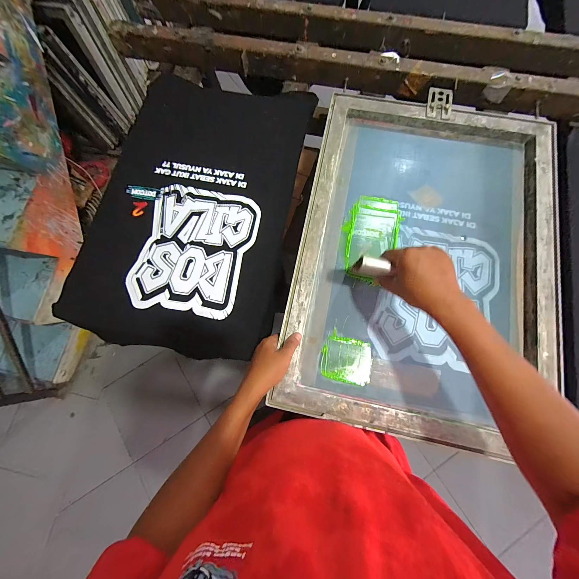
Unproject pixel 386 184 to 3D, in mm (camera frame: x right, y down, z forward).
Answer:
(213, -230, 568)

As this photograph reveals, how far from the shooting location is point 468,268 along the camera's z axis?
51.2 cm

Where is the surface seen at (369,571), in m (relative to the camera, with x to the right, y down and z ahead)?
(0.057, 0.201, 0.185)

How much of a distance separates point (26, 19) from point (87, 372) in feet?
4.717

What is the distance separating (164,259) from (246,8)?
0.655m

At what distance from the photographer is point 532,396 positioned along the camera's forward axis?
0.272 m

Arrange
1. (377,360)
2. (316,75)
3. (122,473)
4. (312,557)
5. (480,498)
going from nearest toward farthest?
(312,557)
(377,360)
(316,75)
(480,498)
(122,473)

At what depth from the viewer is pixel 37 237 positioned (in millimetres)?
1062

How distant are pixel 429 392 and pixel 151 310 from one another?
1.778 ft

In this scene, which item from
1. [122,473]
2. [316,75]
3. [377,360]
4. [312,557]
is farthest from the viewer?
[122,473]

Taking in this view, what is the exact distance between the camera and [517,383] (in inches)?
11.04

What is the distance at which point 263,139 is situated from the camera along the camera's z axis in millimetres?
565

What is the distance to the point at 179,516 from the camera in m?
0.314

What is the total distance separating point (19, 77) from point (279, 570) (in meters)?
1.487

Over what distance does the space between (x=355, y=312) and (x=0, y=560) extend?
203.9 cm

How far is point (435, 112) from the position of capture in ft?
1.849

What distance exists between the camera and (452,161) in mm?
571

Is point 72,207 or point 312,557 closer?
point 312,557

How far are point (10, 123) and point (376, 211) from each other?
1254 mm

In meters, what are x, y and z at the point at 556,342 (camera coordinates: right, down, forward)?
(0.461, 0.091, 0.449)

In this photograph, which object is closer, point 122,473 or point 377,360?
point 377,360

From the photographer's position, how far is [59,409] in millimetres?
1343
